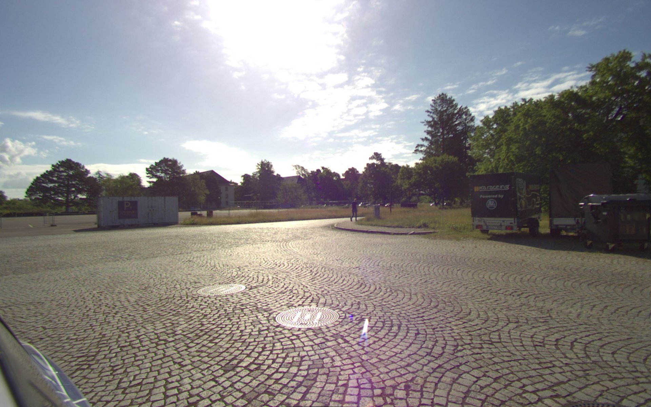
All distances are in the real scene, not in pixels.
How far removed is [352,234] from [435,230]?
142 inches

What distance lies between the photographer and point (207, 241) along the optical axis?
43.2 ft

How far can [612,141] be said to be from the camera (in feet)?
76.6

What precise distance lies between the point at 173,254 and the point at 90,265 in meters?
2.09

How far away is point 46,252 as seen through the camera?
36.2ft

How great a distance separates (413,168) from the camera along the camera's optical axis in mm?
74106

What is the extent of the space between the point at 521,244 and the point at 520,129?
2209 centimetres

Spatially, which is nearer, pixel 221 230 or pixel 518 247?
pixel 518 247

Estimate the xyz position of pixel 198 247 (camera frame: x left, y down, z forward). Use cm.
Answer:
(417, 149, 1162)

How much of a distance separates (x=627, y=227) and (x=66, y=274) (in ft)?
43.0

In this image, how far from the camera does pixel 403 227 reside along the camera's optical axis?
16.6 meters

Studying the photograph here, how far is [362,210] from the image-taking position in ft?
150

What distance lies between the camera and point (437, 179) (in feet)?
229

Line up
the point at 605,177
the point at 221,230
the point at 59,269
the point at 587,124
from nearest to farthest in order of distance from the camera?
1. the point at 59,269
2. the point at 605,177
3. the point at 221,230
4. the point at 587,124

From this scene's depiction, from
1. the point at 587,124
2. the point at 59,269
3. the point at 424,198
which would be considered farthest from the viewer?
the point at 424,198

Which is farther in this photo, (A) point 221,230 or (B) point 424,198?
(B) point 424,198

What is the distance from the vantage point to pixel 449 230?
1435 cm

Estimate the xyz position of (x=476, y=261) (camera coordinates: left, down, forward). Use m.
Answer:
(-3.51, 1.29, 7.60)

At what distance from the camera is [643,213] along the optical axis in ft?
27.4

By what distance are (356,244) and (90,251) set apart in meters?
8.82

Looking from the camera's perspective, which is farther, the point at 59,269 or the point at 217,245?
the point at 217,245

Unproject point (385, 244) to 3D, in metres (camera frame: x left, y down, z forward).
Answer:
(-2.09, 1.31, 10.88)

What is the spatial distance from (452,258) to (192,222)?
2727cm
